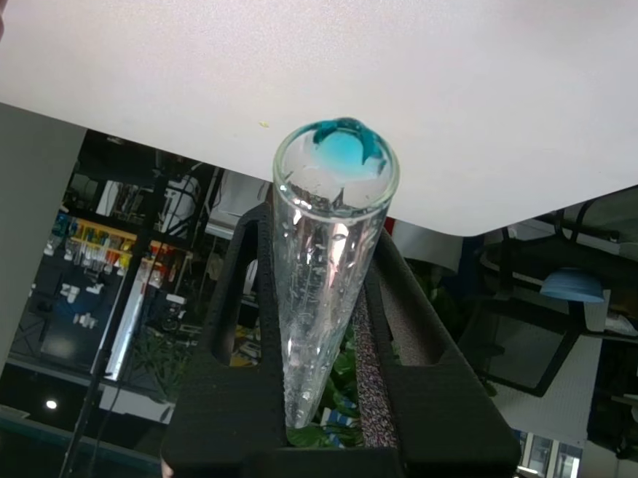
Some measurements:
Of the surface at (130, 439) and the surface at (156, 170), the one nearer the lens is the surface at (156, 170).
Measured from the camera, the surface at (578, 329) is 2.02 m away.
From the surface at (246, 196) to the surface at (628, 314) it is 1.94 m.
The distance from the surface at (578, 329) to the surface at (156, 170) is 1.77 m.
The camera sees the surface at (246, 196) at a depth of 2.77 m.
